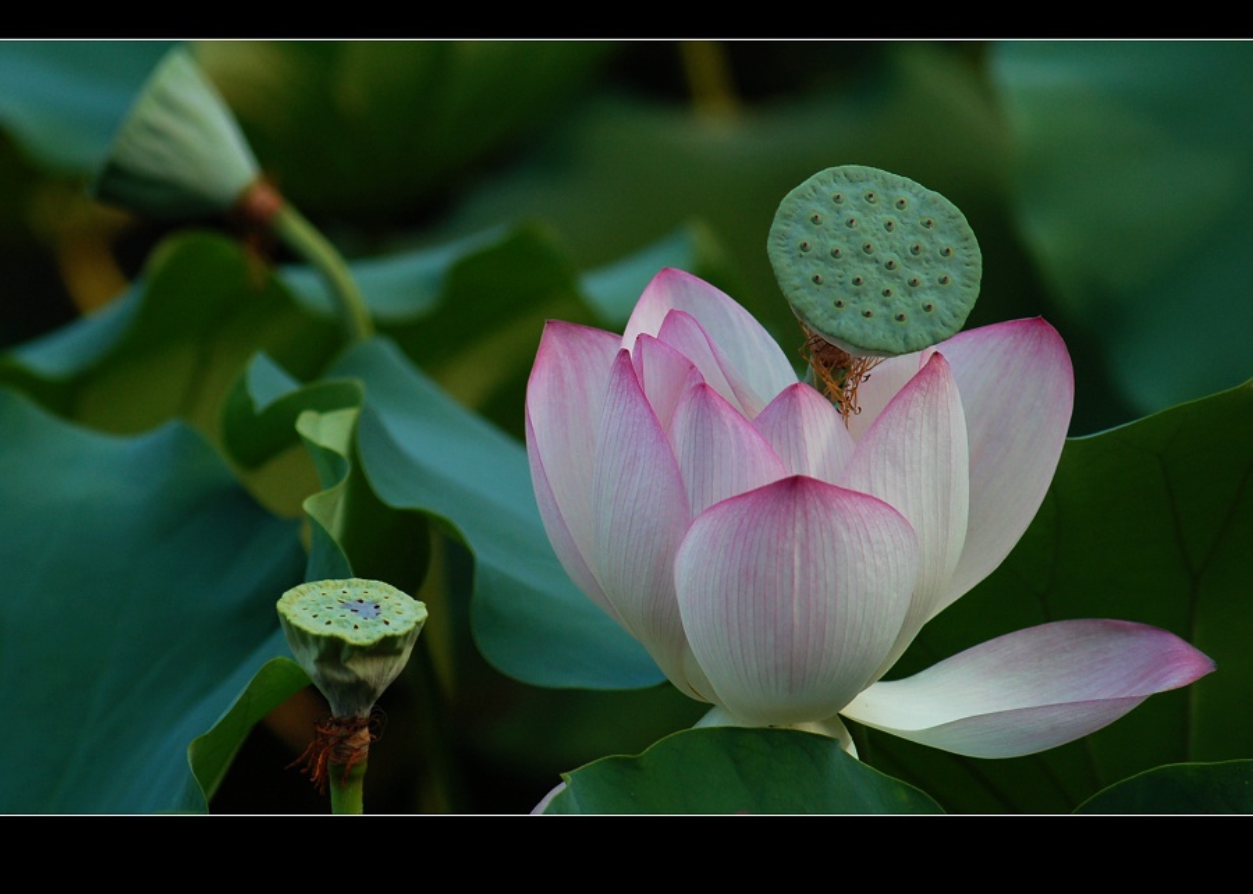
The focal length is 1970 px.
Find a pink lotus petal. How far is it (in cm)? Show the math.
Position in the image: (1030, 687)
Endpoints: (844, 715), (1206, 656)
Size in pixels = sqrt((1206 - 844)**2 + (715 - 656)**2) = 367 px
Actual size ~ 13.9 cm
Depth = focal length * actual size / size in pixels = 1970 * 13.9 / 367 = 74.6 cm
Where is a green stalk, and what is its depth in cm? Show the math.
Position in the image: (325, 266)
Endpoints: (280, 206), (372, 334)
Size in pixels = sqrt((372 - 280)**2 + (334 - 206)**2) = 158 px
Actual size ~ 8.8 cm
Depth = focal length * actual size / size in pixels = 1970 * 8.8 / 158 = 109.7 cm
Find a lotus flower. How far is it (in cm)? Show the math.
Position in the image: (822, 525)
Endpoints: (526, 397), (1189, 681)
Size in pixels = sqrt((1189 - 526)**2 + (681 - 397)**2) = 721 px
Actual size ~ 26.5 cm
Depth = focal length * actual size / size in pixels = 1970 * 26.5 / 721 = 72.4 cm
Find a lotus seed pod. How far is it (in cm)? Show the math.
Position in the image: (873, 262)
Endpoints: (776, 215), (973, 304)
Size in pixels = sqrt((973 - 776)**2 + (304 - 215)**2) = 216 px
Actual size ~ 7.8 cm
Depth = focal length * actual size / size in pixels = 1970 * 7.8 / 216 = 71.1 cm
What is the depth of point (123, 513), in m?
0.99
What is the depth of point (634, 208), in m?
1.62
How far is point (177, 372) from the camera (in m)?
1.29
